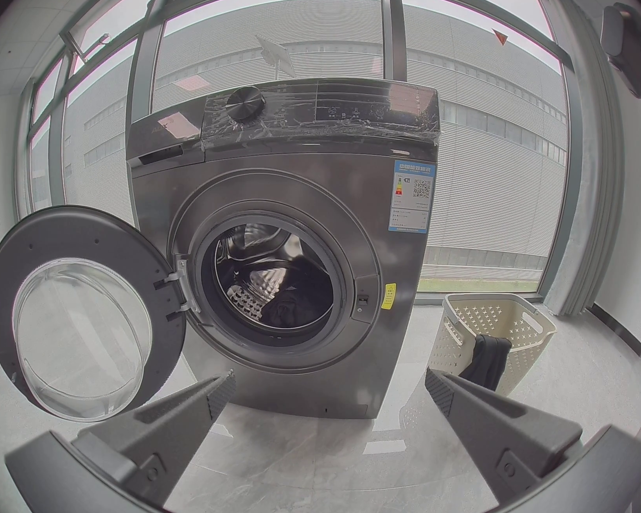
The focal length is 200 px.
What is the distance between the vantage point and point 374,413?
50.2 cm

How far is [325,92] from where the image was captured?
253 millimetres

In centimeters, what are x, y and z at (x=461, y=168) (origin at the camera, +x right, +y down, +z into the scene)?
(79.2, -51.4, 95.7)

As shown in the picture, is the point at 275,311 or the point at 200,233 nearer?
the point at 200,233

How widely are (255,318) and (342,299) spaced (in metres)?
0.280

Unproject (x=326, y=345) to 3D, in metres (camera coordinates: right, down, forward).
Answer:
(0.013, 0.195, 0.421)

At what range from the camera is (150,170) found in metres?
0.315

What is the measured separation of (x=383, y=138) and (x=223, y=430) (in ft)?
2.772

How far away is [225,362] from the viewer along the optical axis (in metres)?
0.471

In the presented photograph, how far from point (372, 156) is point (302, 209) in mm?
135

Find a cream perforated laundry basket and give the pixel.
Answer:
(526, 321)

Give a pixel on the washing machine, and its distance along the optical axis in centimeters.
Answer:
[303,175], 30.1 centimeters

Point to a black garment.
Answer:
(486, 361)

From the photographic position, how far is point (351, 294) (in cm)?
37.2

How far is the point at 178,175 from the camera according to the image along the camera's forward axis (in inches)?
12.43

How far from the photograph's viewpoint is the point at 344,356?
1.382 feet

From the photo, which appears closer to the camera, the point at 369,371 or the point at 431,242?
the point at 369,371

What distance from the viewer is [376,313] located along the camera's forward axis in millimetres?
373

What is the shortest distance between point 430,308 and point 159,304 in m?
1.304

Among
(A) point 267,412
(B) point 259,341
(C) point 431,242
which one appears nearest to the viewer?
(B) point 259,341
